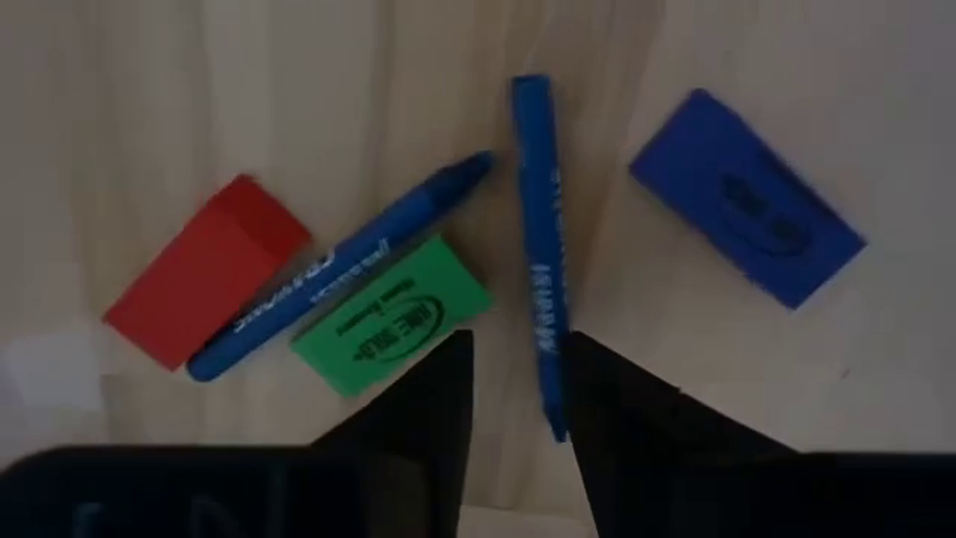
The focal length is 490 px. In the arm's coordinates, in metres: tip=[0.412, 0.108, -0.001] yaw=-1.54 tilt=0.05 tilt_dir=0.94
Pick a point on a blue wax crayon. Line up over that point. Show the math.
Blue wax crayon: at (537, 241)
Where the gripper would land: (524, 341)
Offset right in the picture ≈ 0.002 m
Offset up in the picture ≈ 0.027 m
Picture right, in the arm's axes = (cos(yaw), sin(yaw)) = (cos(-1.54), sin(-1.54)) = (0.031, -1.000)
Picture up, in the arm's axes = (-sin(yaw), cos(yaw)) = (1.000, 0.031)
Move = offset right × picture right + offset up × picture up = 0.002 × (0.031, -1.000) + 0.027 × (1.000, 0.031) = (0.027, -0.001) m
Target = tip + move = (0.412, 0.108) + (0.027, -0.001) = (0.439, 0.107) m
Distance to move = √(0.027² + (-0.001)²) = 0.027 m
Lined up before the move (within 0.02 m)? 0.027 ≥ 0.02, so no
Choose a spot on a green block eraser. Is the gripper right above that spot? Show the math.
Green block eraser: at (392, 316)
Where the gripper would land: (524, 341)
Offset right in the picture ≈ -0.030 m
Offset up in the picture ≈ 0.009 m
Picture right, in the arm's axes = (cos(yaw), sin(yaw)) = (cos(-1.54), sin(-1.54)) = (0.031, -1.000)
Picture up, in the arm's axes = (-sin(yaw), cos(yaw)) = (1.000, 0.031)
Move = offset right × picture right + offset up × picture up = -0.030 × (0.031, -1.000) + 0.009 × (1.000, 0.031) = (0.008, 0.030) m
Target = tip + move = (0.412, 0.108) + (0.008, 0.030) = (0.420, 0.138) m
Distance to move = √(0.008² + 0.030²) = 0.031 m
Lined up (within 0.02 m)? 0.031 ≥ 0.02, so no
